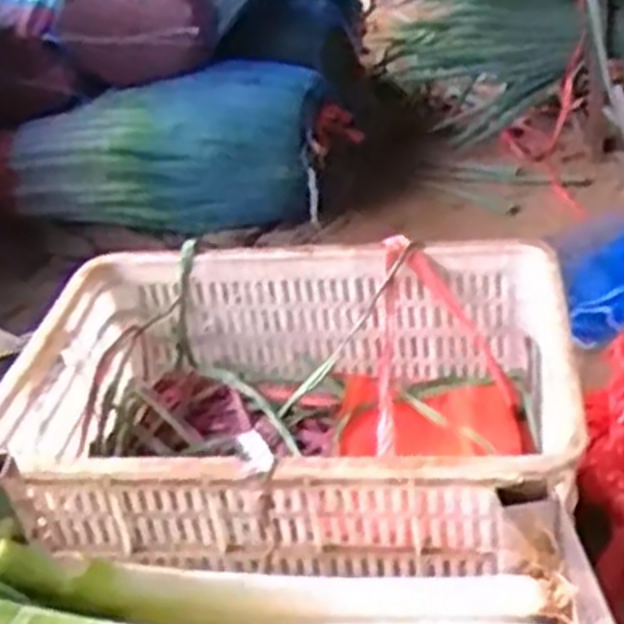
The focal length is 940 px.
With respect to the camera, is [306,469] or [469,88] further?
[469,88]

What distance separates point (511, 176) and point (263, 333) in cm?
79.7

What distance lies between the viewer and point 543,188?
1.640 m

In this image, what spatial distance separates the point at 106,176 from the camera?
1.571 metres

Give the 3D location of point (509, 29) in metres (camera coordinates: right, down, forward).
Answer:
(0.356, -0.509, 1.674)

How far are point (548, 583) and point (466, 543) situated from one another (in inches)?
5.76

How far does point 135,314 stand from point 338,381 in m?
0.239

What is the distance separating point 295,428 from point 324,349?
0.303 feet

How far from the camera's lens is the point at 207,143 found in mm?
1417

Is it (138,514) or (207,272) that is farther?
(207,272)

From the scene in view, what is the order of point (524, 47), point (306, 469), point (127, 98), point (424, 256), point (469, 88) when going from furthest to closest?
point (469, 88)
point (524, 47)
point (127, 98)
point (424, 256)
point (306, 469)

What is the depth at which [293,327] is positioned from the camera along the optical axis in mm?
1053

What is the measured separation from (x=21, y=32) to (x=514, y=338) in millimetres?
959

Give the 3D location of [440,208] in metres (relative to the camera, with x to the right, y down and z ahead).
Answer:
(0.216, -0.173, 1.572)

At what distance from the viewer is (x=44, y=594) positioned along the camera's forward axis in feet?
1.977

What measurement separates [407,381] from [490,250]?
177mm

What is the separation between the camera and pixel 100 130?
1.486 metres

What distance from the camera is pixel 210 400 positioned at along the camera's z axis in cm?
105.8

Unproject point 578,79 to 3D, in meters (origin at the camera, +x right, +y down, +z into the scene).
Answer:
(0.516, -0.451, 1.796)

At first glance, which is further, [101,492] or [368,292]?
[368,292]

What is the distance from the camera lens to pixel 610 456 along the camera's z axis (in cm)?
102.0

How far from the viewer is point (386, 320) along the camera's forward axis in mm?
997

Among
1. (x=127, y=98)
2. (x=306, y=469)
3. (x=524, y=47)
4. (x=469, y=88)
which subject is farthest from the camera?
(x=469, y=88)
